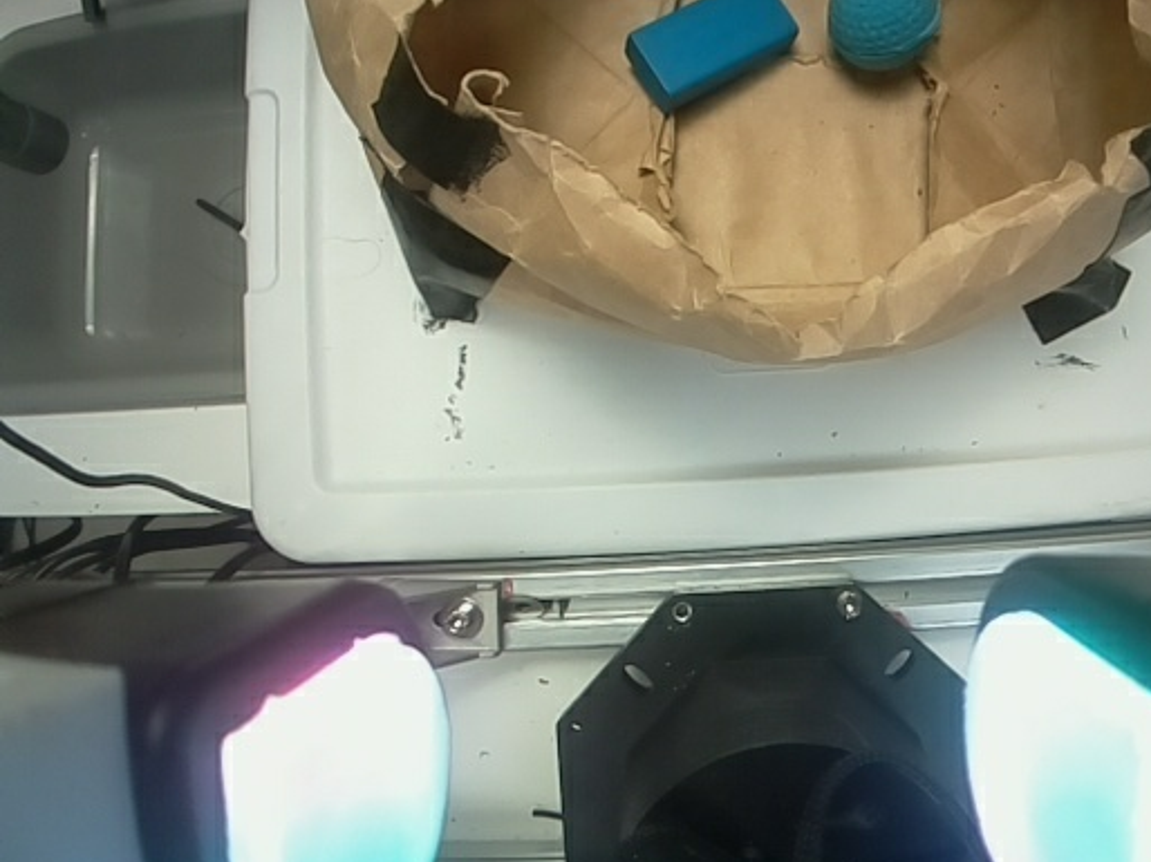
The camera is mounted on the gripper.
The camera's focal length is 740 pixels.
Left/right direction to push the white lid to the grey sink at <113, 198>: left.
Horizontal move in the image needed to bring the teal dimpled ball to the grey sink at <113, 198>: left.
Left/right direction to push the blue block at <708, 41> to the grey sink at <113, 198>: left.
